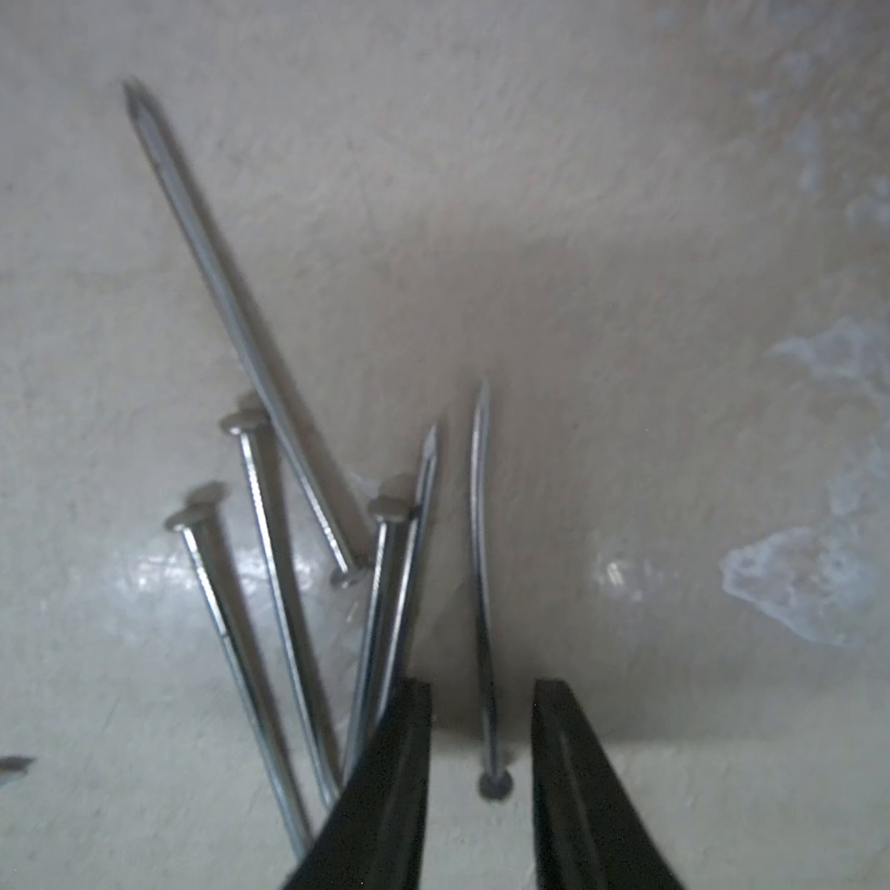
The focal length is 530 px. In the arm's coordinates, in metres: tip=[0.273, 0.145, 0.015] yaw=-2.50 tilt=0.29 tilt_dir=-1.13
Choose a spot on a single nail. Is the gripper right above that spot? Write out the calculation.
Single nail: at (483, 601)
Where the gripper would land: (482, 699)
Error right in the image ~ 0.000 m
Error up in the image ~ 0.019 m
Image right, in the arm's axes = (cos(yaw), sin(yaw)) = (cos(-2.50), sin(-2.50)) = (-0.801, -0.598)
Image up, in the arm's axes = (-sin(yaw), cos(yaw)) = (0.598, -0.801)
Move = error right * image right + error up * image up = 0.000 * (-0.801, -0.598) + 0.019 * (0.598, -0.801) = (0.011, -0.015) m
New position = tip + move = (0.273, 0.145) + (0.011, -0.015) = (0.284, 0.130) m
Length of the move = sqrt(0.011**2 + (-0.015)**2) = 0.019 m
Lined up (within 0.02 m)? 0.019 < 0.02, so yes
